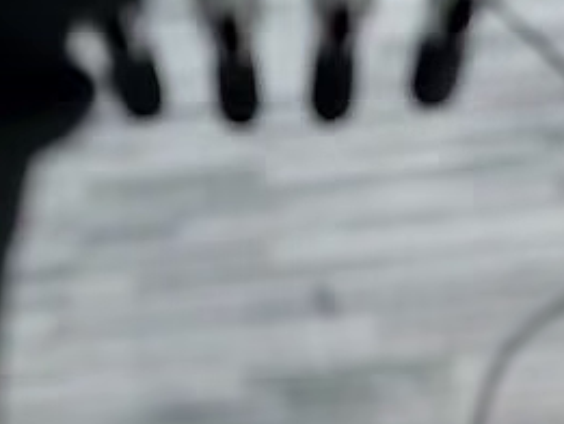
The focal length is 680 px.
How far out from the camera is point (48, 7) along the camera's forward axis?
0.129 m

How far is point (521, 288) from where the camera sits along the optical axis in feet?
2.265

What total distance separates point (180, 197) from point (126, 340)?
18.3cm

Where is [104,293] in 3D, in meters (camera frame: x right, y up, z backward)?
(-0.192, -0.089, -0.746)

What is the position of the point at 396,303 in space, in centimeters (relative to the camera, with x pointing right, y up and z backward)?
(11.9, -9.5, -69.7)

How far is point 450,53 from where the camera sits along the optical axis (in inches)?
6.28

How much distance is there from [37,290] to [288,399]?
30.7 cm

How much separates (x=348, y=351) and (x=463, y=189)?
0.234 metres

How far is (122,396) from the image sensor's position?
0.676 meters

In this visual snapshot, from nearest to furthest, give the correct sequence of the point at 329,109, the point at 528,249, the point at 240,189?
the point at 329,109 → the point at 528,249 → the point at 240,189

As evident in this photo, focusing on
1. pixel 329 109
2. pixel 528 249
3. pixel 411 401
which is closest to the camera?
pixel 329 109

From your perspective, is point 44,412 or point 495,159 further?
point 495,159

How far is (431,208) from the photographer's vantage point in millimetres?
758

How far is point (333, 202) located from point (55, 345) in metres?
0.338

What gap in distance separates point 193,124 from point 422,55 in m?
0.724

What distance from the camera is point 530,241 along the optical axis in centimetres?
72.0

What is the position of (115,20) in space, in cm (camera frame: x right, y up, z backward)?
(-3.6, 4.2, -15.3)

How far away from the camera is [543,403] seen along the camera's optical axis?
0.622 m

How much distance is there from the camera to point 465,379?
644 mm

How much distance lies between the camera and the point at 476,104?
833 mm

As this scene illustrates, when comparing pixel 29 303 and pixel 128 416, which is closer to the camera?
pixel 128 416

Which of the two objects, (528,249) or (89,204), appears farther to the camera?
(89,204)

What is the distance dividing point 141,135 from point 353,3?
74.4 centimetres
